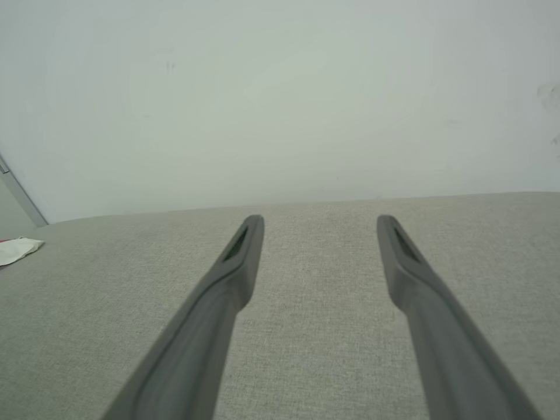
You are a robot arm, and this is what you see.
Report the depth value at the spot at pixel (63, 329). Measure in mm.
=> 333 millimetres
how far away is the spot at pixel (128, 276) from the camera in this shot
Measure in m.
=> 0.393 metres
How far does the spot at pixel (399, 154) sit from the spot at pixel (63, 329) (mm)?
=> 593 millimetres
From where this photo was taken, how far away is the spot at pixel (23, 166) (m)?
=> 0.889 metres
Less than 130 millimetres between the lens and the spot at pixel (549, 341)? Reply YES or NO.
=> NO
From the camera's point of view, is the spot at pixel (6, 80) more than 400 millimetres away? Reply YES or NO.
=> YES
